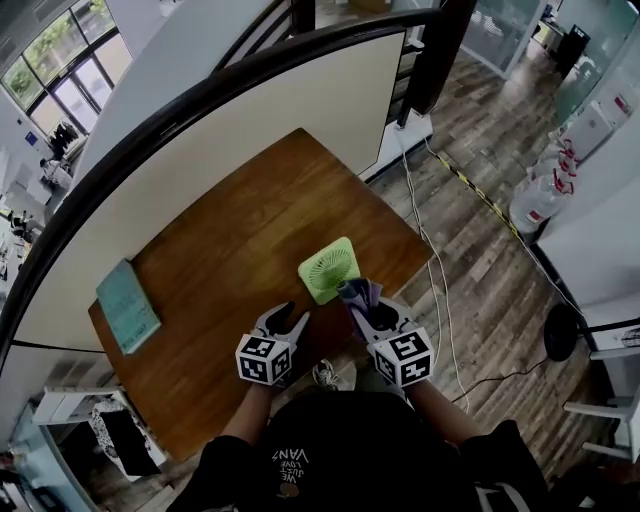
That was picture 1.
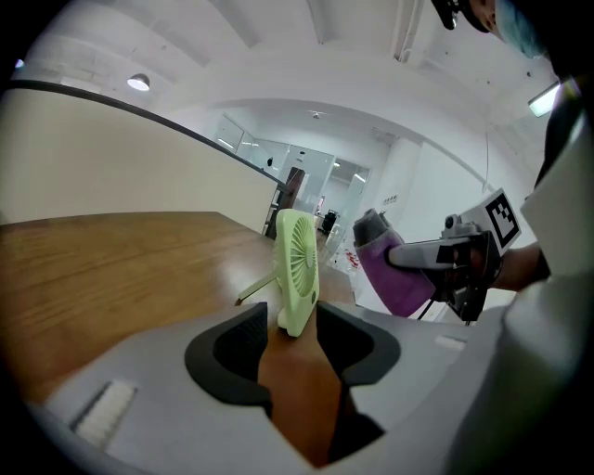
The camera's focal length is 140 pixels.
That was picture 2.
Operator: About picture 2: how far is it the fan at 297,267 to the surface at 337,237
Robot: ~375 cm.
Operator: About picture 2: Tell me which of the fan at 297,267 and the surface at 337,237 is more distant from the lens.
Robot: The surface at 337,237.
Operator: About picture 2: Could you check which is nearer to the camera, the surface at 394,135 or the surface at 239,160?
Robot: The surface at 239,160.
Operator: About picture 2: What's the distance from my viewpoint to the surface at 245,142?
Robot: ~350 cm.
